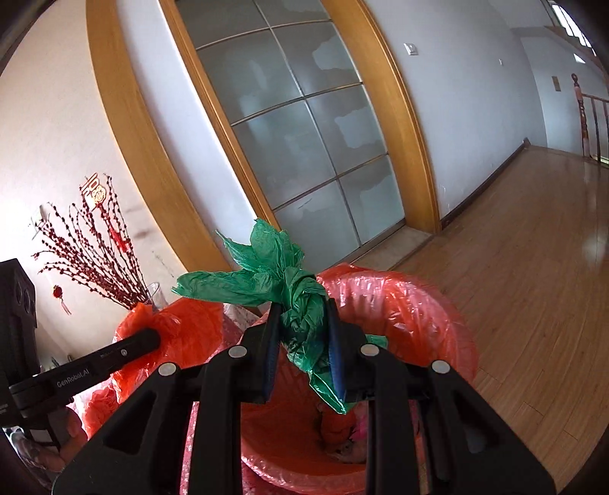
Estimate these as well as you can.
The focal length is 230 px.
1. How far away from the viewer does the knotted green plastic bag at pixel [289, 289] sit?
11.5 centimetres
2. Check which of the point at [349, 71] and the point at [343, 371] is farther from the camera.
the point at [349, 71]
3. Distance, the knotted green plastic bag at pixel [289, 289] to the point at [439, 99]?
165.4 centimetres
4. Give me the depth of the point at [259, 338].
8.8 centimetres
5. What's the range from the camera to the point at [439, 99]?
110.9 centimetres
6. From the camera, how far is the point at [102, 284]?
46.4 centimetres
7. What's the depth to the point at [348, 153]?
132.5 centimetres
